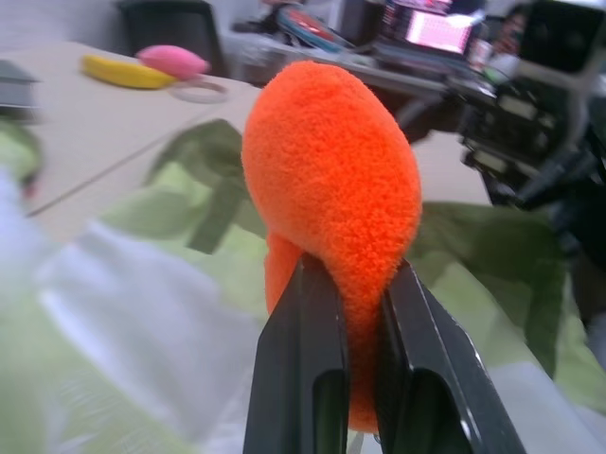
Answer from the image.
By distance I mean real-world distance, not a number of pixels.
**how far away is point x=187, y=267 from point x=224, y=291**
0.029 meters

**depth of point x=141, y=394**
0.168 meters

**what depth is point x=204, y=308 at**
0.215 meters

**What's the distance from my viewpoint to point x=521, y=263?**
0.287 meters

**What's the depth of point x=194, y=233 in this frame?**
0.268 meters

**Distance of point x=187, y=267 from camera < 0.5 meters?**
Yes

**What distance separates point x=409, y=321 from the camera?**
0.064 meters

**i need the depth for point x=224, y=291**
0.231 meters

